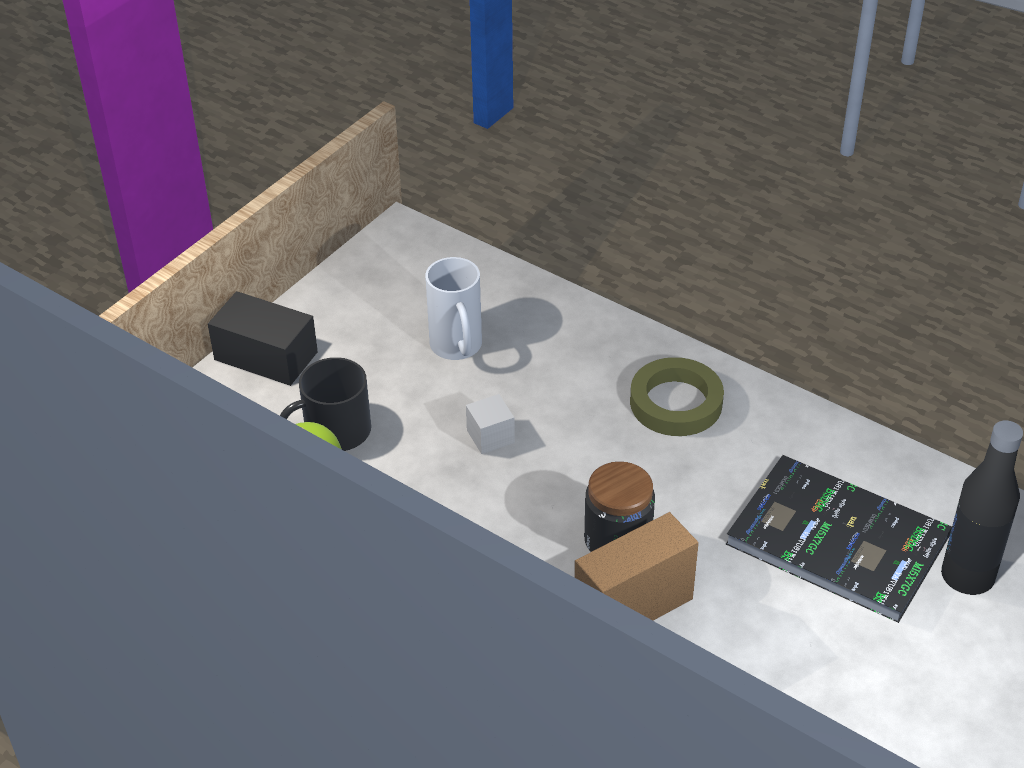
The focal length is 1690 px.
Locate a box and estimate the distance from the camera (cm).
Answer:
(645, 567), 178.6 cm

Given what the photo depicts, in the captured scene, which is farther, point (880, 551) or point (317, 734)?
point (880, 551)

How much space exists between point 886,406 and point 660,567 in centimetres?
132.4

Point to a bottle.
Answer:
[984, 515]

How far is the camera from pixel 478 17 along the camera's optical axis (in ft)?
11.256

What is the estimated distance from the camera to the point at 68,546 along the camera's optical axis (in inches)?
65.82

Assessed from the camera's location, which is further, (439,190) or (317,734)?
(439,190)

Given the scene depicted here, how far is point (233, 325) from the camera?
2115 mm

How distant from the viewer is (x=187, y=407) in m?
1.346

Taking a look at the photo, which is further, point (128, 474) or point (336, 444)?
point (336, 444)

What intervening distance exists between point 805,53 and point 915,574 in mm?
2166

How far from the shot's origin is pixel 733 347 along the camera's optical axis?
123.02 inches

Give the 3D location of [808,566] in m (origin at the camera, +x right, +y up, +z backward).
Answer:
(0.330, -0.203, -1.887)

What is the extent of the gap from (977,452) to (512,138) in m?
1.223

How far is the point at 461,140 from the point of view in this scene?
359.1 centimetres

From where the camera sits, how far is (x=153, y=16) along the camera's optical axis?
2900 millimetres

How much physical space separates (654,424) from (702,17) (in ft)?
6.841

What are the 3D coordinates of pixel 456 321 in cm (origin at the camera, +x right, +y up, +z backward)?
(-6.9, 7.8, -211.3)

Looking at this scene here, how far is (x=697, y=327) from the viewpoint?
3.165m
